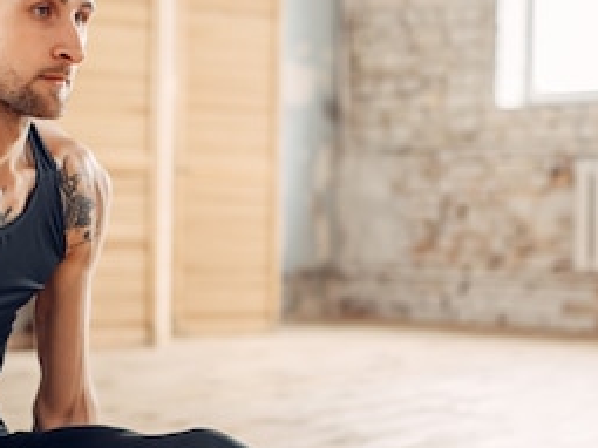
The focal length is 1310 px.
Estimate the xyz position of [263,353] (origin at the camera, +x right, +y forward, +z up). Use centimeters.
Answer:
(-16, 577, -57)

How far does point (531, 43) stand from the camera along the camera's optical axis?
742cm

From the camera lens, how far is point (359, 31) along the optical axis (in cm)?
780

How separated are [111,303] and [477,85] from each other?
2.60 metres

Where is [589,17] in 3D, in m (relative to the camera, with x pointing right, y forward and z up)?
(1.53, 7.24, 1.09)

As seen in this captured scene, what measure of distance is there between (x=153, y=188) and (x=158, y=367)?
113cm

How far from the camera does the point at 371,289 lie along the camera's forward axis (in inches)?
304

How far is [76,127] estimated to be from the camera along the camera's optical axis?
18.9ft

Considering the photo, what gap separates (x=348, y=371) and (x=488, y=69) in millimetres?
2733

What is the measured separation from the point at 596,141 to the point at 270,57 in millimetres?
1730

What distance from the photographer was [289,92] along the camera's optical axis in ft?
24.6

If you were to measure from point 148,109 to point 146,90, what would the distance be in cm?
9

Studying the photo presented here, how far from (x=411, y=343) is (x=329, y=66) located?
2.12 metres

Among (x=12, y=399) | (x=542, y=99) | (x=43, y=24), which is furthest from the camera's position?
(x=542, y=99)

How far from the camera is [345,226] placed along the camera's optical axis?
7796mm

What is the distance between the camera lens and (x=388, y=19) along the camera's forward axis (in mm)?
7684

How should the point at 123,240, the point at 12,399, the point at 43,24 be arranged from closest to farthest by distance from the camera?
the point at 43,24, the point at 12,399, the point at 123,240

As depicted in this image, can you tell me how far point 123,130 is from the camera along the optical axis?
5897 mm

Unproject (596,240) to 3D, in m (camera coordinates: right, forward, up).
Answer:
(1.49, 6.85, -0.09)

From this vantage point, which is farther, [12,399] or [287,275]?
[287,275]

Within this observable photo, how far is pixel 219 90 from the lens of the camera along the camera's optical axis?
6555 millimetres

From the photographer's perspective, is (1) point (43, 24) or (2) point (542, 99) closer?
(1) point (43, 24)

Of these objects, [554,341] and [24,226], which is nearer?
[24,226]
